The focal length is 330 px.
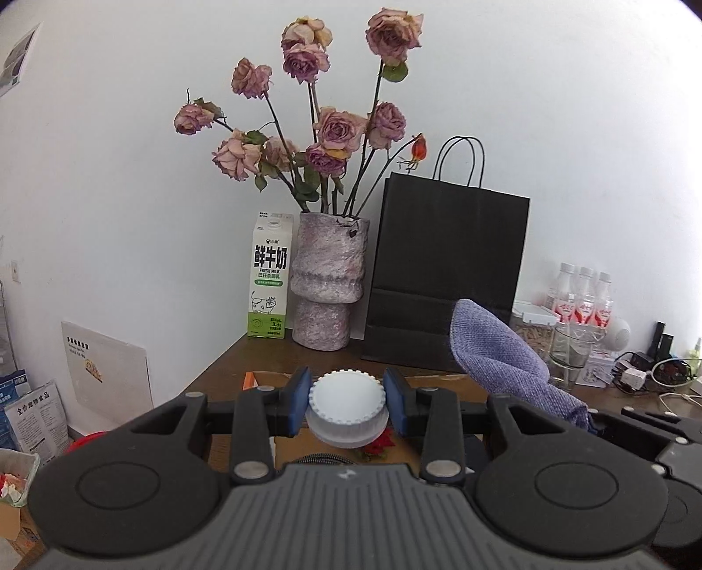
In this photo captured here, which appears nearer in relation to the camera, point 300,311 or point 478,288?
point 478,288

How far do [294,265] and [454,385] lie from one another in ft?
1.11

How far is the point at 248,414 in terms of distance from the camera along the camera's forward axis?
0.08m

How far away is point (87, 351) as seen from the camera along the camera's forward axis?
2.615 feet

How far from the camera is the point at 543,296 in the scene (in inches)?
24.70

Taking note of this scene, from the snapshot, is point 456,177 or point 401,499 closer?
point 401,499

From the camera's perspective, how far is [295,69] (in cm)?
35.3

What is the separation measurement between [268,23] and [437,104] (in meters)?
0.44

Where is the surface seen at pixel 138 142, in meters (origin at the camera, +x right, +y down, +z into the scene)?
(-0.534, -0.386, 0.644)

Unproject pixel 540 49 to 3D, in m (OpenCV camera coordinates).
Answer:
(0.448, -0.569, 0.503)

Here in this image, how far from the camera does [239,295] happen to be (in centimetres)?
69.9

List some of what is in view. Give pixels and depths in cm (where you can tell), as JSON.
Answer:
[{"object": "white ribbed jar lid", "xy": [347, 408], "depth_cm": 12.2}, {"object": "open cardboard box", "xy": [439, 380]}]

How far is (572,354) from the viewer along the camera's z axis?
0.50m

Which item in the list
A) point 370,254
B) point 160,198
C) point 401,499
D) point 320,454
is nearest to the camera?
point 401,499

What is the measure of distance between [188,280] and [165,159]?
0.30 metres

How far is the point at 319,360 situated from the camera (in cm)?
55.3

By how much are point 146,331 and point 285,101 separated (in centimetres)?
66.6

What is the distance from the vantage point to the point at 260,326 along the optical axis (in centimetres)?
60.0
